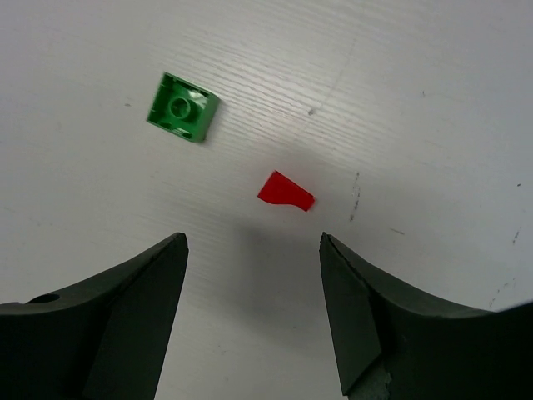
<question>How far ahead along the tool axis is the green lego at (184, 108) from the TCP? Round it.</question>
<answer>0.09 m</answer>
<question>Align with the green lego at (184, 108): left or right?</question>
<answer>left</answer>
